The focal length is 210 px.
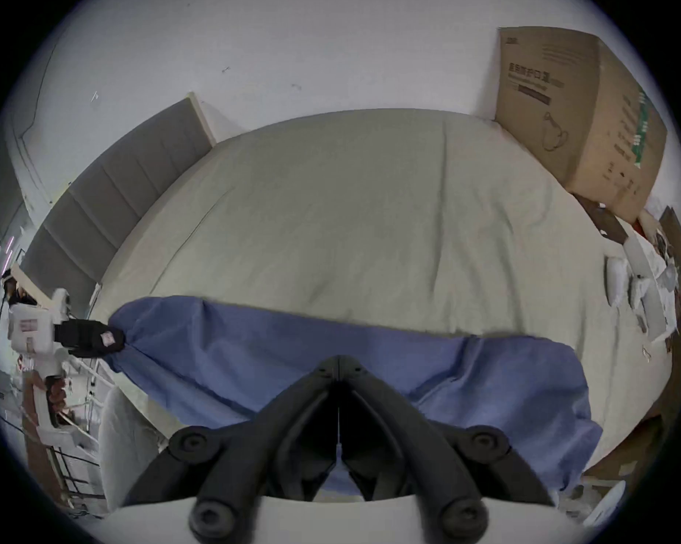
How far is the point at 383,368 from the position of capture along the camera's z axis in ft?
0.58

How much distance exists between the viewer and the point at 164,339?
23.3cm

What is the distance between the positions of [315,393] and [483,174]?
1.595 feet

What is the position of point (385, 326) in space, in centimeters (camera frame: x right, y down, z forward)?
(4.6, 5.6, 20.8)

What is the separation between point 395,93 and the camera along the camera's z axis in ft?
2.20

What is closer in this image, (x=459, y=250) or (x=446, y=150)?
(x=459, y=250)

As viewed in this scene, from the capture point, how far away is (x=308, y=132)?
0.62 meters

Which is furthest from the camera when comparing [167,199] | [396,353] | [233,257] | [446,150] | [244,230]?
[167,199]

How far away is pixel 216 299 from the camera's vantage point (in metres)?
0.27

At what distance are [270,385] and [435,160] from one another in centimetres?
49.7

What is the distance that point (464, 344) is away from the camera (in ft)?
0.58

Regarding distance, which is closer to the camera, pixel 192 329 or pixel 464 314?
pixel 464 314

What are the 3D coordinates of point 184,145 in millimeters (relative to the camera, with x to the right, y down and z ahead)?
(-782, -642, 728)

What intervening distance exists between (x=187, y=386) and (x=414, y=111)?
1.06 metres

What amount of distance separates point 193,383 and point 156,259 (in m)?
0.35

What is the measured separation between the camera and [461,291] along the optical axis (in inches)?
8.42

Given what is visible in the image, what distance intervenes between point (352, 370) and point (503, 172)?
1.721 feet

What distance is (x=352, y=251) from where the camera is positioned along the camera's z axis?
0.896 ft

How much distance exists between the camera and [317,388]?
7.2 cm

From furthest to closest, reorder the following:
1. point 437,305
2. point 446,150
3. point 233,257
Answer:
point 446,150
point 233,257
point 437,305

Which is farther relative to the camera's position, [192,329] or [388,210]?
[388,210]

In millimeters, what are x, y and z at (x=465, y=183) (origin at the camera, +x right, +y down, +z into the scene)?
(237, -166, 327)

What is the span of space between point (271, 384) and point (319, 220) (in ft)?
0.79
